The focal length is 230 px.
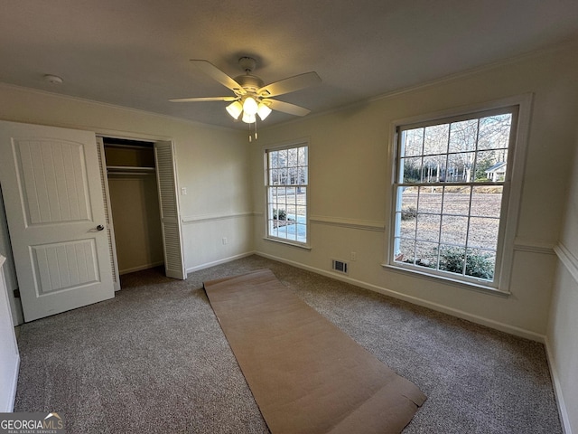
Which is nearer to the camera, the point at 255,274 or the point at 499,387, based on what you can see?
the point at 499,387

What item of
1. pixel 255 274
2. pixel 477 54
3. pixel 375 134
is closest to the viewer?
pixel 477 54

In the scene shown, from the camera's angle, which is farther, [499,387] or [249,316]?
[249,316]

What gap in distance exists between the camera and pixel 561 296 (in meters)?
1.69

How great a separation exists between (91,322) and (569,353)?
3829 mm

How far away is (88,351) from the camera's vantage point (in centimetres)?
194

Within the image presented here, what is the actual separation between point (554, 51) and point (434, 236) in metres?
1.70

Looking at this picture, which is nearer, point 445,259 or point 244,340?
point 244,340

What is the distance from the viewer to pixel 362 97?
275 cm

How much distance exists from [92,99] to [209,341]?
2977mm

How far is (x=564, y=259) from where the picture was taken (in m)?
1.63

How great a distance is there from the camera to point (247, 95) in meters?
1.83

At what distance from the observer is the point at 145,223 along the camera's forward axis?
13.0ft

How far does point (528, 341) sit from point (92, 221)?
178 inches

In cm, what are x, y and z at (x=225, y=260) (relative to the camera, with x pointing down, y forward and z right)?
(79, 421, -114)

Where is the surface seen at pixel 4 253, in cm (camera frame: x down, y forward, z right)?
(36, 228, -276)

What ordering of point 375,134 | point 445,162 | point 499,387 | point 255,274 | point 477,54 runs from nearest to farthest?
point 499,387 → point 477,54 → point 445,162 → point 375,134 → point 255,274

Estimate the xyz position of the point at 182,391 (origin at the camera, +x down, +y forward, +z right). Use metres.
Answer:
(1.16, 1.57, -0.71)

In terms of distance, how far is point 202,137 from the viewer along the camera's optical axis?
12.3 ft

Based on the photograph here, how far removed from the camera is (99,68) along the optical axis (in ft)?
6.57

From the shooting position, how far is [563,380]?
1457 mm

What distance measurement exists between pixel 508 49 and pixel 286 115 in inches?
92.9

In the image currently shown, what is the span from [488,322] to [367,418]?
66.2 inches
